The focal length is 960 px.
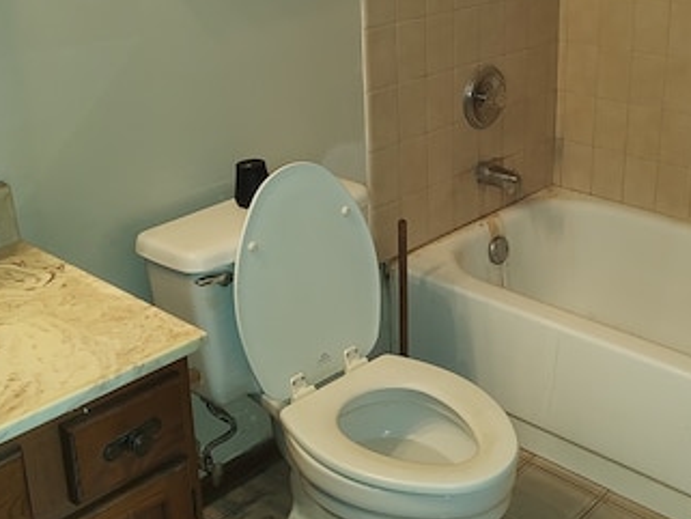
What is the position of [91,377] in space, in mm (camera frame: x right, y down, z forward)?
(-342, 158, 1384)

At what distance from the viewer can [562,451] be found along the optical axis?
8.11 ft

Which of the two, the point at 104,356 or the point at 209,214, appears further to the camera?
the point at 209,214

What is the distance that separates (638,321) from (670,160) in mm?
498

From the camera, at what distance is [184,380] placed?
1.51 metres

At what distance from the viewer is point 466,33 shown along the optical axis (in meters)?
2.54

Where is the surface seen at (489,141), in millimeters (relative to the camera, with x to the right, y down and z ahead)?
(418, -343, 2759)

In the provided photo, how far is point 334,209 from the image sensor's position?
81.7 inches

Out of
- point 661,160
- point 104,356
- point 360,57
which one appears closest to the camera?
point 104,356

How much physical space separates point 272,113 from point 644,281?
1.30 meters

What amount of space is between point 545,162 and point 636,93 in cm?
39

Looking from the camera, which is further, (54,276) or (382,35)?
(382,35)

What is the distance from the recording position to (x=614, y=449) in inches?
91.1

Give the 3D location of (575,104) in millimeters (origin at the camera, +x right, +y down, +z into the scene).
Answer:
(711, -478, 2902)

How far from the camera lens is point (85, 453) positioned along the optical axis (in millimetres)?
1413

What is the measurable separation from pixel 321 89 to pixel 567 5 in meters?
0.97

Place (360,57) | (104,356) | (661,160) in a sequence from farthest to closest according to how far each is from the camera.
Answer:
(661,160), (360,57), (104,356)

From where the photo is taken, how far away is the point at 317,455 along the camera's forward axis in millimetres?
1902

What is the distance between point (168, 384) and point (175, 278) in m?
0.50

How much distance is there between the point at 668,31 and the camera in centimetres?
260

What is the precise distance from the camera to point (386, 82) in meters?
2.39

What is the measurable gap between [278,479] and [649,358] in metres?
0.97

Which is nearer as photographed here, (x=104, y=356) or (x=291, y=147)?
(x=104, y=356)
